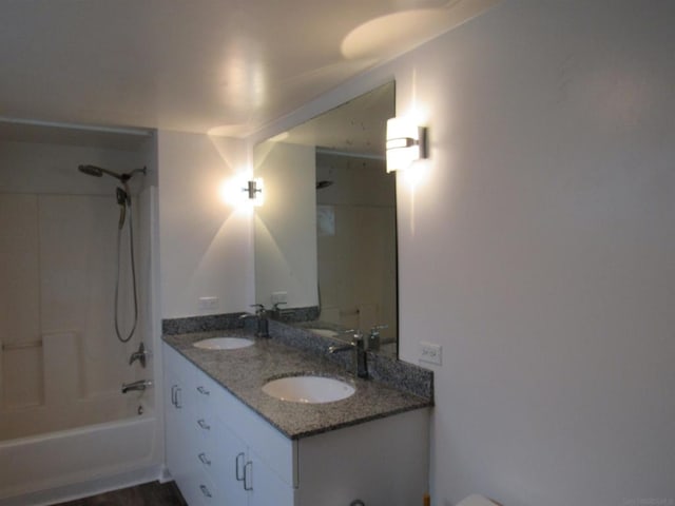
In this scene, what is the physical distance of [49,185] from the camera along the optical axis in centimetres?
350

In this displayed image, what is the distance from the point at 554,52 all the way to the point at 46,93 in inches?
90.1

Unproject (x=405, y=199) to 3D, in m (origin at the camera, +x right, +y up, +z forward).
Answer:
(0.28, 0.22, 1.90)

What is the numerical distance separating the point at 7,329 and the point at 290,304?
219cm

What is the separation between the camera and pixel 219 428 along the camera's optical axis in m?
2.12

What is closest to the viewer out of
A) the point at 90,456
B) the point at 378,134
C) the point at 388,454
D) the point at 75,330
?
the point at 388,454

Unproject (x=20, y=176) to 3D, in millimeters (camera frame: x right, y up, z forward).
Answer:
(-2305, 556, 3408)

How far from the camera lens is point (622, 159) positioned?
46.4 inches

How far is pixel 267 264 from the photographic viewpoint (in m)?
3.16

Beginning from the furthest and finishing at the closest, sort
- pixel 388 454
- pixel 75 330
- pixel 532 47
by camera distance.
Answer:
pixel 75 330 → pixel 388 454 → pixel 532 47

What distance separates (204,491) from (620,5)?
8.36 ft

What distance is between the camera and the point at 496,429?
1.55 metres

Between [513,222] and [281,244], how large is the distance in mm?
1796

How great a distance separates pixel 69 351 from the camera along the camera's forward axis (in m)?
3.60

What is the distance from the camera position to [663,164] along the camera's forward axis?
1100mm

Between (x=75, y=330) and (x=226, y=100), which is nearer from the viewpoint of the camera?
(x=226, y=100)

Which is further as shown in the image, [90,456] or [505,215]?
[90,456]

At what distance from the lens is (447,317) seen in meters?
1.73

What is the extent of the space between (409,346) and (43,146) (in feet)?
10.3

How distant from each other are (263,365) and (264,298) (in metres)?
0.91

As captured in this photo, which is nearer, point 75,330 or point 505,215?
point 505,215

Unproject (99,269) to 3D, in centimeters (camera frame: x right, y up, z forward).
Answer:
(-189, -13, 372)

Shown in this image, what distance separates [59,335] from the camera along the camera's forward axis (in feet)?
11.7
